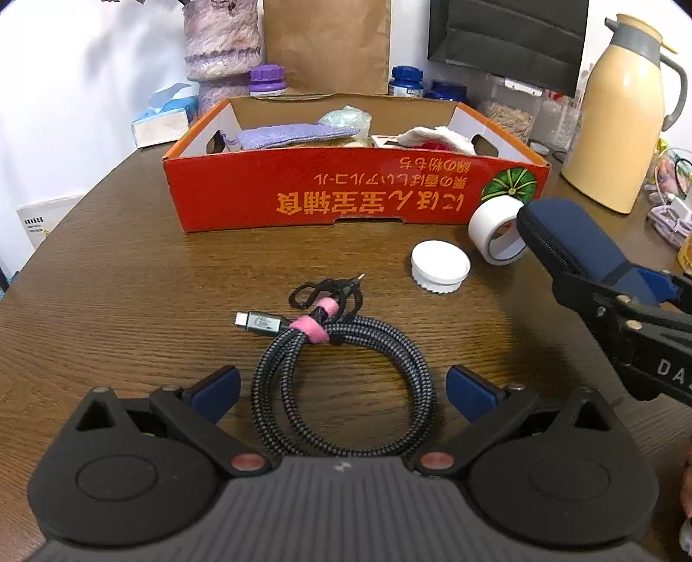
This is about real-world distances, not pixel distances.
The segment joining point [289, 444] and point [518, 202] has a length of 9 in.
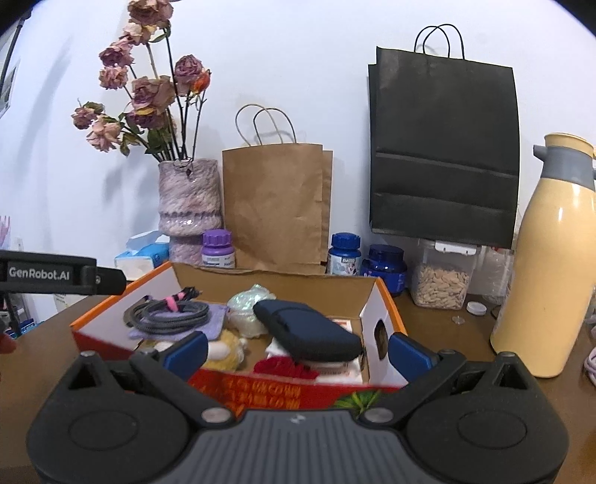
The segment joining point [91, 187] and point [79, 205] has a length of 4 in.
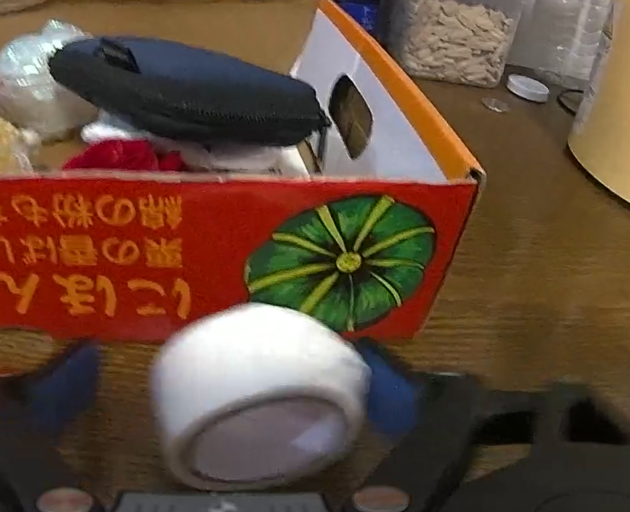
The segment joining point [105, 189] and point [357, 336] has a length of 4 in.
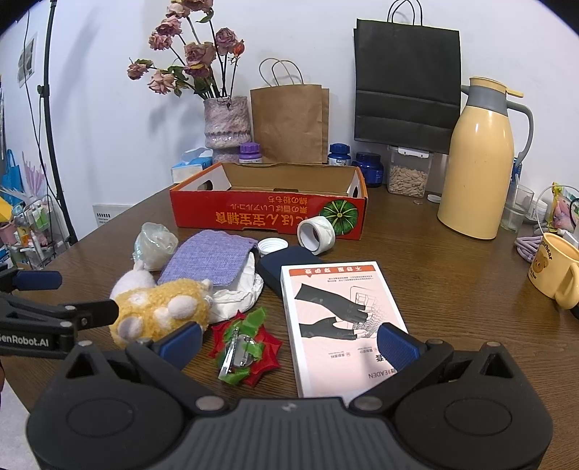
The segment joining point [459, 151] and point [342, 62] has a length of 16 in.
